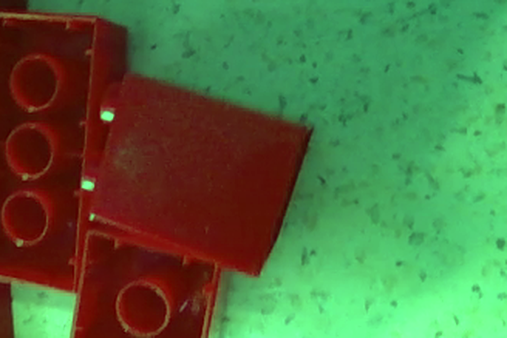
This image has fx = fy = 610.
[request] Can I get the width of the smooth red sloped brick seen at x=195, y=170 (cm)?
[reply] 3.8
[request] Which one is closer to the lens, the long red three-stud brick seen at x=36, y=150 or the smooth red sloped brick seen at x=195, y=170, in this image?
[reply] smooth red sloped brick
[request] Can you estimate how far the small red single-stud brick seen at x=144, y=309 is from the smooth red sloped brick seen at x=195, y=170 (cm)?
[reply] 3.8
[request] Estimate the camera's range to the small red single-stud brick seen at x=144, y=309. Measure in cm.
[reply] 13.7
